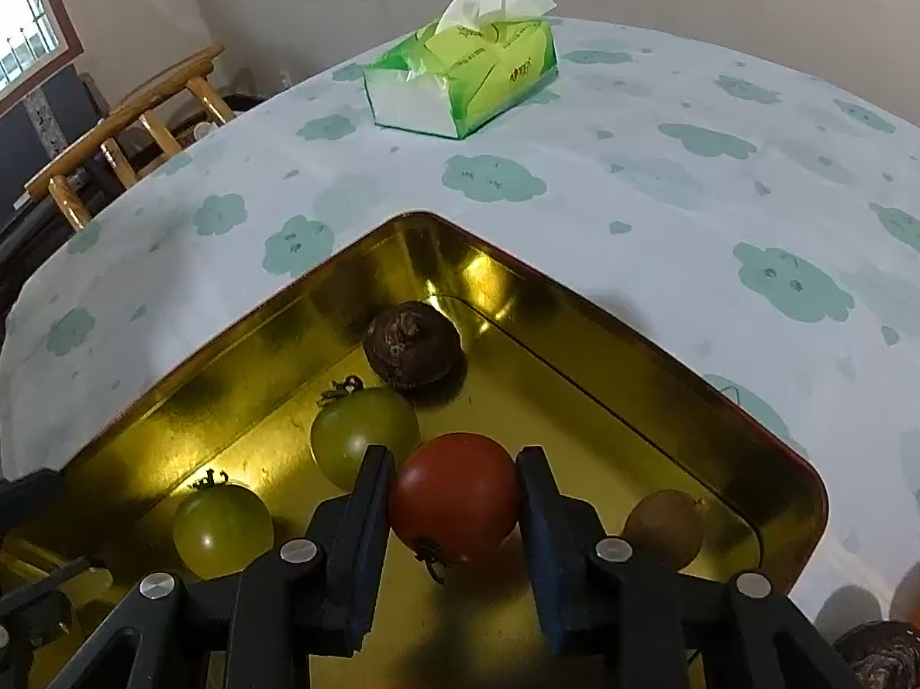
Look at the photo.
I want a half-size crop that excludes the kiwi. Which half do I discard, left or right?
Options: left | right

right

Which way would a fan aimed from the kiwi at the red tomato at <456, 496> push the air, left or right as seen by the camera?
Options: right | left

left

